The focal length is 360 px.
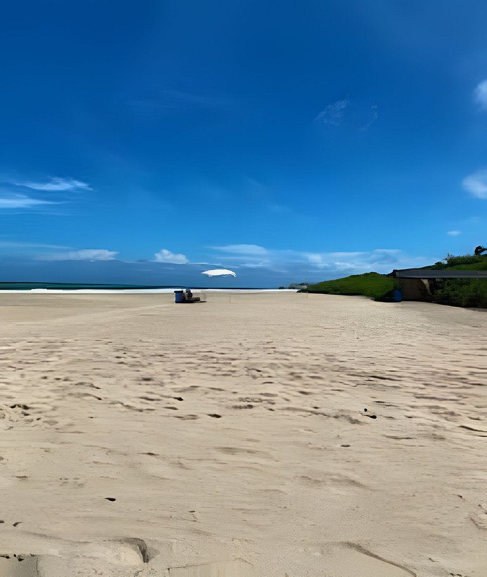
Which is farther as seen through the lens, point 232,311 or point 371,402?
point 232,311

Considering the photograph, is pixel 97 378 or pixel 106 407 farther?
pixel 97 378

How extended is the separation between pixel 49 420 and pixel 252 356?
381 centimetres

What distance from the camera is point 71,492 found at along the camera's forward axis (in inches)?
98.2

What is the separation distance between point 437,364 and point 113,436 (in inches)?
216

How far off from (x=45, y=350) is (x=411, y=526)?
728 cm

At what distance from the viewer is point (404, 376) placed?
5496 millimetres

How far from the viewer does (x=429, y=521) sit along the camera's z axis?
2.21m

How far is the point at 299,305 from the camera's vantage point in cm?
2053

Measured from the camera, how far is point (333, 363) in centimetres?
628

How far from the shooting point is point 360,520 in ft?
7.27

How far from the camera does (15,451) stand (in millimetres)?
3115

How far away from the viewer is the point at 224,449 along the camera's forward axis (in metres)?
3.20

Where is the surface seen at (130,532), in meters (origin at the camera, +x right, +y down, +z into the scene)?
(-0.67, 1.46, 2.12)

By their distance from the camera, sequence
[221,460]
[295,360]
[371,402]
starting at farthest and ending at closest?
[295,360] > [371,402] > [221,460]

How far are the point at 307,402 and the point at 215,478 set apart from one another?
1901mm

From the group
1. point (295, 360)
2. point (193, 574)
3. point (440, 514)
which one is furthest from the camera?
point (295, 360)

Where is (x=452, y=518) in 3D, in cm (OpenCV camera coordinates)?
(131, 144, 223)

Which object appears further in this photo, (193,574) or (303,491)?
(303,491)

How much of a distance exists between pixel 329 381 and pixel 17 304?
2297 cm

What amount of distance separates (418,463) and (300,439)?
1009 mm

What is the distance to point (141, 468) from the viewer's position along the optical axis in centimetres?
284

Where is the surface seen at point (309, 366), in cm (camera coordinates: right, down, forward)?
(112, 132, 600)
